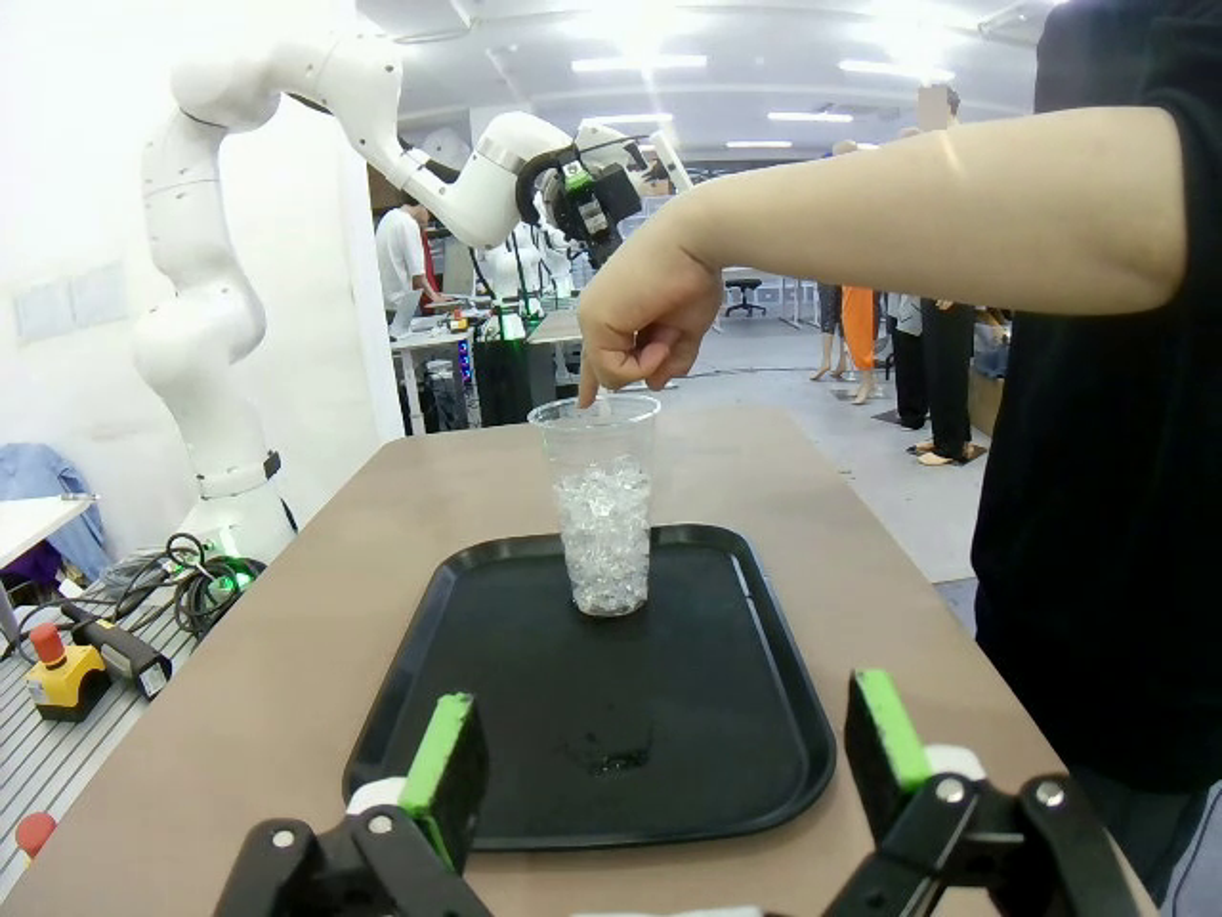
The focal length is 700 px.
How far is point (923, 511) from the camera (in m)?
2.715
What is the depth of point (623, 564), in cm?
46.0
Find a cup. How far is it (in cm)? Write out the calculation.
Position in the image: (604, 507)
Edge pixels: (596, 396), (596, 616)
Size in pixels = 616 − 396 = 220 px
Physical size ≈ 15.1 cm
Depth = focal length × physical size ÷ size in pixels = 700 × 15.1 ÷ 220 = 48.0 cm
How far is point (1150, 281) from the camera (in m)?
0.250
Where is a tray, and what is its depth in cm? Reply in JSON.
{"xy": [766, 767], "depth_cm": 32.0}
